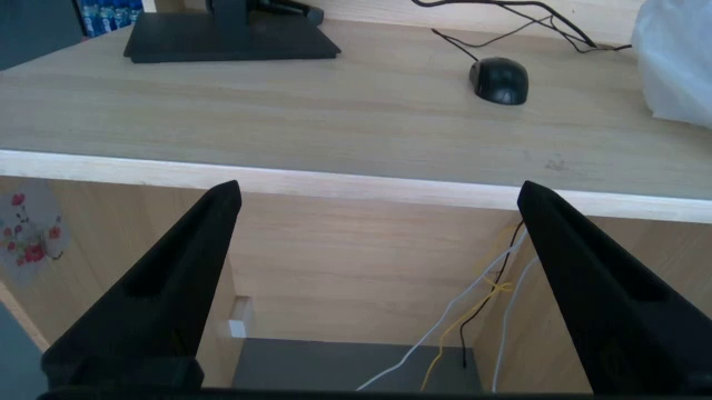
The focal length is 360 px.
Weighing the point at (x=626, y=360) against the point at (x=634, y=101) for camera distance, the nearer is the point at (x=626, y=360).
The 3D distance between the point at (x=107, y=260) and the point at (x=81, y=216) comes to 6.5 centimeters.
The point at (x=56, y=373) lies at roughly 6.0 centimeters from the camera.
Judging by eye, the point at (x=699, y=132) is 32.0 centimeters from the camera.
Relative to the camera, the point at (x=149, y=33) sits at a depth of 37.8 centimeters.
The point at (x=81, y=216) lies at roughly 33.3 centimeters from the camera.
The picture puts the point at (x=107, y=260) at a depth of 37.5 centimeters.
